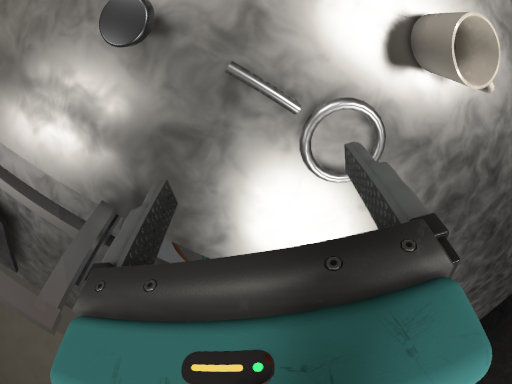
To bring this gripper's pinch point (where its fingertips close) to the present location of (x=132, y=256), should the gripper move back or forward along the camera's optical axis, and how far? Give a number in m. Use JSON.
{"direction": "back", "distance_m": 0.051}

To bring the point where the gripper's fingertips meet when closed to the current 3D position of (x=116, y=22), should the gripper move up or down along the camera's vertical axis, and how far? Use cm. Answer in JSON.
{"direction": "up", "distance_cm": 17.0}

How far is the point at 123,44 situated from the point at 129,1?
0.049 meters

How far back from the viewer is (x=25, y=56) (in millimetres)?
234

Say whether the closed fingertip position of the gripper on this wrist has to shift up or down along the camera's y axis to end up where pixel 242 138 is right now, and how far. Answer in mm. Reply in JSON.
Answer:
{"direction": "up", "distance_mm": 61}

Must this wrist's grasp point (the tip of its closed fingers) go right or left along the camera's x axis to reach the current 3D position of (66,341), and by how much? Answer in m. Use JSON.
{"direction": "left", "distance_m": 0.054}

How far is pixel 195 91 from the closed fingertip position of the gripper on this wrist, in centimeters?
19.6

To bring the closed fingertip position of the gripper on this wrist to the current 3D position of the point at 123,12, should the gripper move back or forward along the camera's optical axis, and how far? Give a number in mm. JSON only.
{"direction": "forward", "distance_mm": 38}

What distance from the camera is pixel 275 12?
0.238 meters

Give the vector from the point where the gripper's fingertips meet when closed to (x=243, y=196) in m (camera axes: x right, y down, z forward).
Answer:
(-0.019, 0.017, 0.227)

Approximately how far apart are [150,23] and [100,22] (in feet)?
0.198

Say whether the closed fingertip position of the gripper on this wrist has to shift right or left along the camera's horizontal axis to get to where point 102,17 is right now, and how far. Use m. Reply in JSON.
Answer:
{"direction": "left", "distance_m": 0.167}

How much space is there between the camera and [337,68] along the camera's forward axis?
10.79 inches

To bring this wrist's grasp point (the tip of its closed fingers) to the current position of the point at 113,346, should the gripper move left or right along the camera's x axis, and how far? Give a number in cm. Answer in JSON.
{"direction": "left", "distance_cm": 3.5}

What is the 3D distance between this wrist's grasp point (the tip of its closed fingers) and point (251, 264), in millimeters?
93

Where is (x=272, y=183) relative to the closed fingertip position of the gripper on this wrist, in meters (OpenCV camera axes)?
(0.024, -0.002, 0.214)

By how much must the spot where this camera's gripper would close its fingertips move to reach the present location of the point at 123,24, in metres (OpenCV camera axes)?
(-0.140, -0.167, 0.046)

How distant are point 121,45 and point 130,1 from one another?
5.0 centimetres

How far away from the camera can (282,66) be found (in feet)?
0.903

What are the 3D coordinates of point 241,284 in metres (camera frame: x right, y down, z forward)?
(-0.004, 0.023, 0.059)
